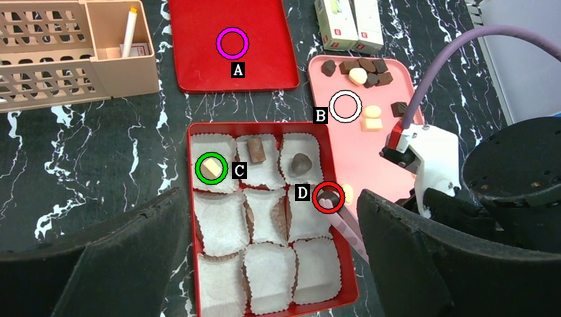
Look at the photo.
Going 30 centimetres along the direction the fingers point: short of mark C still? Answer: no
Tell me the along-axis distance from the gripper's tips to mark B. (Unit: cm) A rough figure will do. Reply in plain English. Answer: The approach depth from the fingertips to mark B is about 32 centimetres.
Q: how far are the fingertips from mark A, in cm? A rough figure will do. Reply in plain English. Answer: Mark A sits 40 centimetres from the gripper's fingertips.
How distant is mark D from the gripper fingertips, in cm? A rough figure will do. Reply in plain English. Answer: The gap between the jaw tips and mark D is about 23 centimetres.
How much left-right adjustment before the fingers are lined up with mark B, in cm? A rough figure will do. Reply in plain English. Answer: The left-right offset of mark B with respect to the end effector is 13 centimetres to the right.
